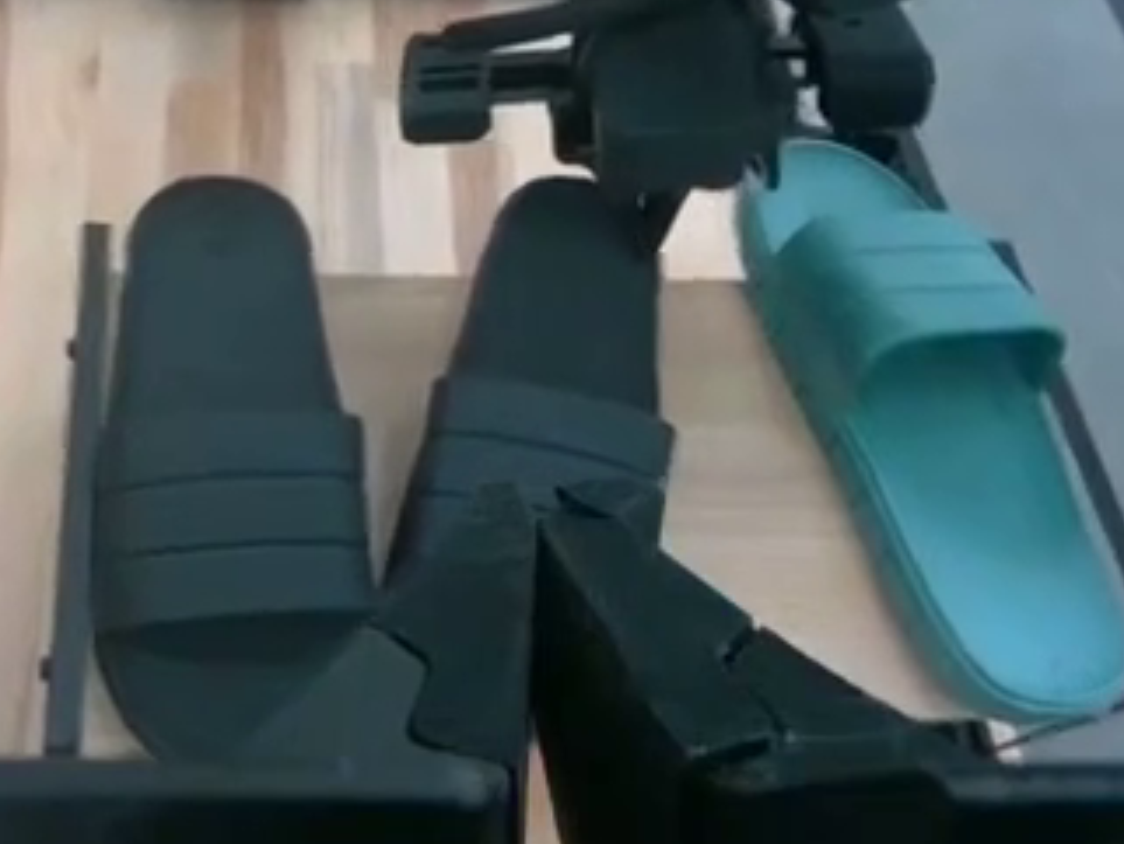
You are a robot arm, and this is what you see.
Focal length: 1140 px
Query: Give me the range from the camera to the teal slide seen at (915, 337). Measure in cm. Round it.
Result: 43 centimeters
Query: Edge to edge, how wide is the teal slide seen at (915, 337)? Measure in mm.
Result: 94 millimeters
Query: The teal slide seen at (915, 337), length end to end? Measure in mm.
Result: 263 millimeters
